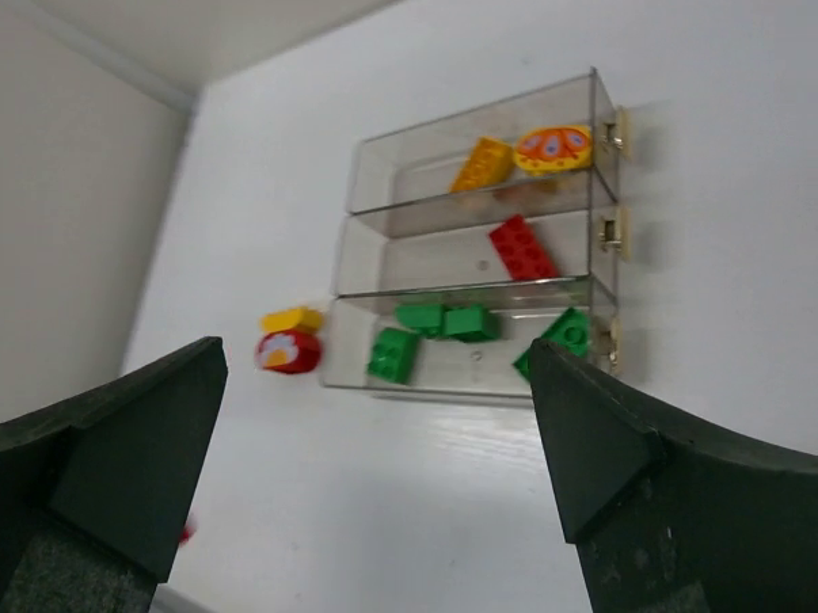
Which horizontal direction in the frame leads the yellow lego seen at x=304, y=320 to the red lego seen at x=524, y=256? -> Right.
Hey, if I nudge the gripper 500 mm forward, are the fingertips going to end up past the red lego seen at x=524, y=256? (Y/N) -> Y.
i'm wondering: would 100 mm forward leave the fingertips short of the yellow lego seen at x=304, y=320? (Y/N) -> Y.
